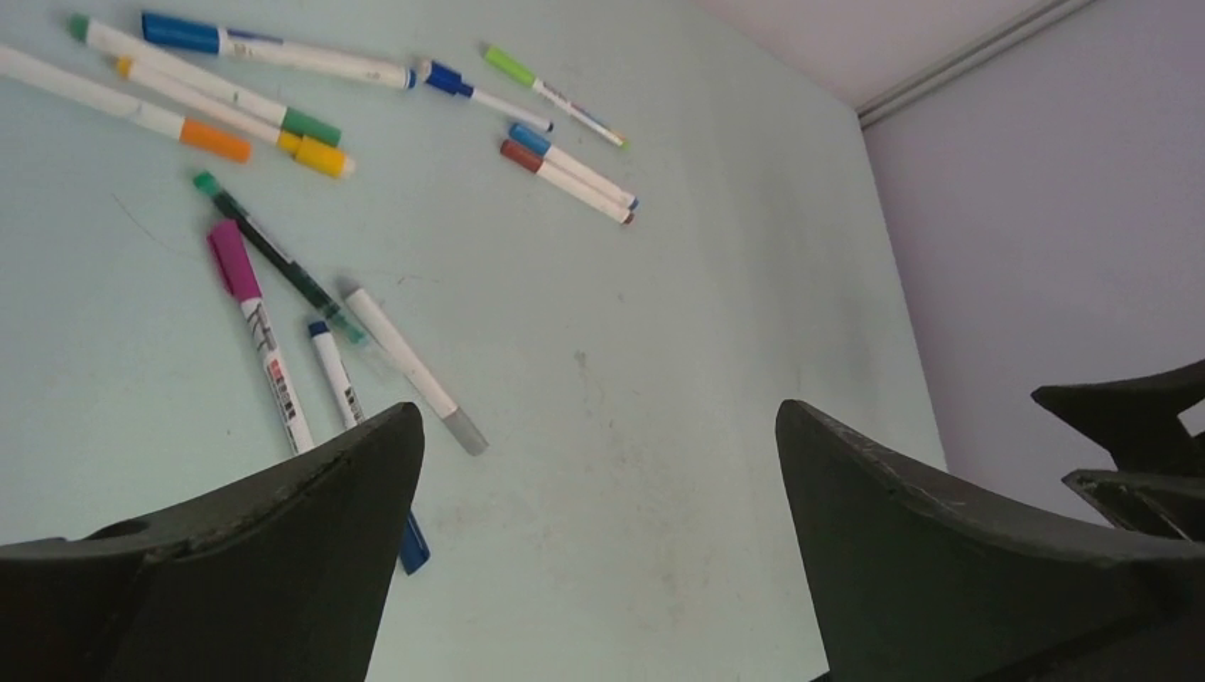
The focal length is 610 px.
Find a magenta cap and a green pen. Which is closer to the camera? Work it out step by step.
Magenta cap: pixel (228, 247), depth ≈ 29.9 cm
Green pen: pixel (503, 63), depth ≈ 46.0 cm
Depths: 29.9 < 46.0
Closer to the camera: magenta cap
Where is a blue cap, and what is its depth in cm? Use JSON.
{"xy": [525, 135], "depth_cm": 45.3}
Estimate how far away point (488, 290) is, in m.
0.403
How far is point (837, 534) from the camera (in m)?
0.109
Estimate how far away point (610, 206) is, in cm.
49.4
